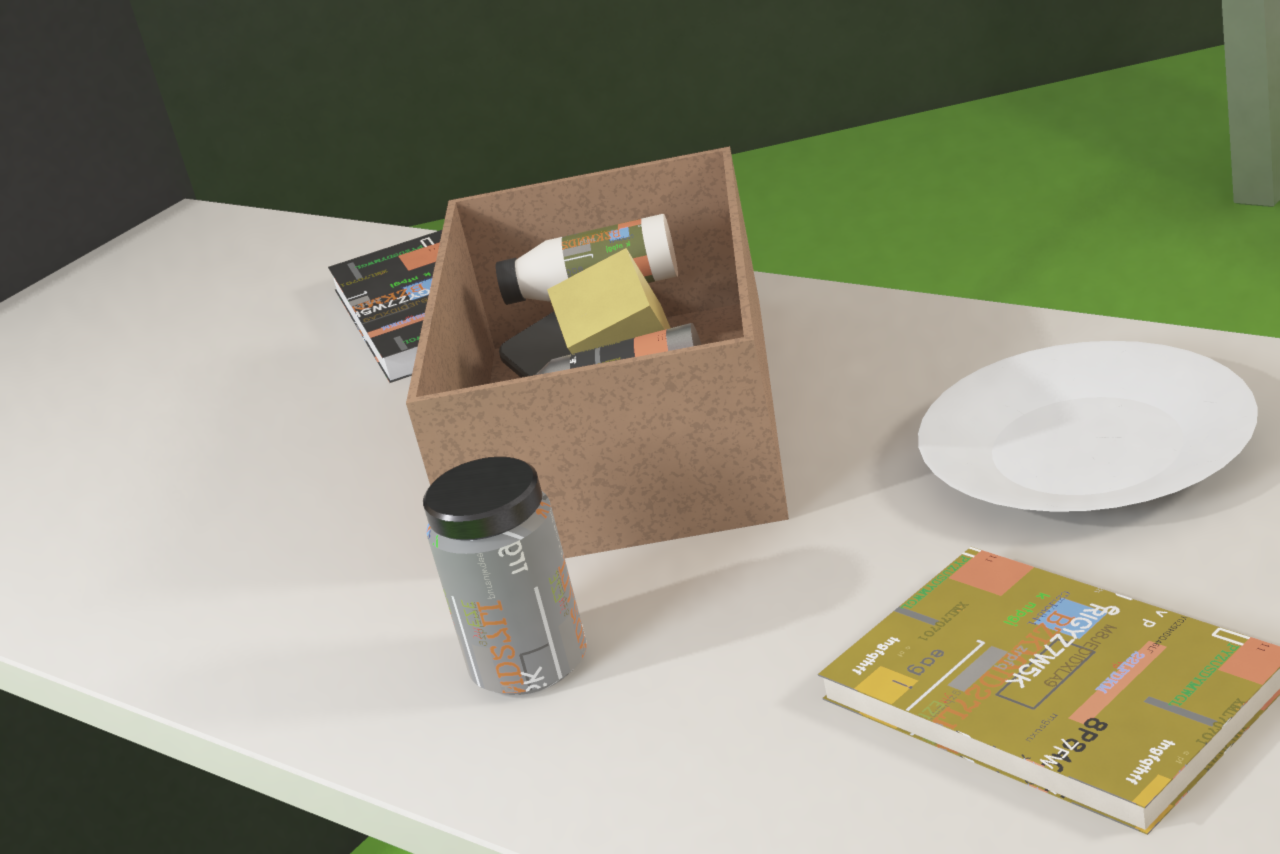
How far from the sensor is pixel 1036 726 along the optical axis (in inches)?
35.97

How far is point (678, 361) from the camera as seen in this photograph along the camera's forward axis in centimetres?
109.3

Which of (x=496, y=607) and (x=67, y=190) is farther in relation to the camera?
(x=67, y=190)

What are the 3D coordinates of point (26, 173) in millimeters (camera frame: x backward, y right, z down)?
(-1709, -537, -222)

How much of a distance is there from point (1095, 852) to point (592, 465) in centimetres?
38.8

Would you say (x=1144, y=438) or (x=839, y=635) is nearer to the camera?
(x=839, y=635)

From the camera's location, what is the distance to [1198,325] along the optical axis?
281.2cm

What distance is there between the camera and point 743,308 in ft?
3.688

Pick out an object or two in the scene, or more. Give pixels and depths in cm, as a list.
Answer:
- bottle [585, 253]: 129.4 cm
- jar [504, 575]: 100.3 cm

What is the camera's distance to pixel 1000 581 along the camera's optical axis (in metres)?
1.020

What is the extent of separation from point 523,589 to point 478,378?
34.2cm

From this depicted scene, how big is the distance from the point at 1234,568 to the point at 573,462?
0.368 meters

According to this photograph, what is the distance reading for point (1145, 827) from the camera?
862 millimetres

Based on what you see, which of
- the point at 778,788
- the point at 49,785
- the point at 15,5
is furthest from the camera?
the point at 49,785

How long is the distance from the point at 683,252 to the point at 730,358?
302 millimetres

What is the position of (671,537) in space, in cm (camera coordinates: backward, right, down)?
(-115.0, 1.9, 6.5)

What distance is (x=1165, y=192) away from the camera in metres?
3.220

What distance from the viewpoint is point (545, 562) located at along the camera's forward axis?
1014 millimetres
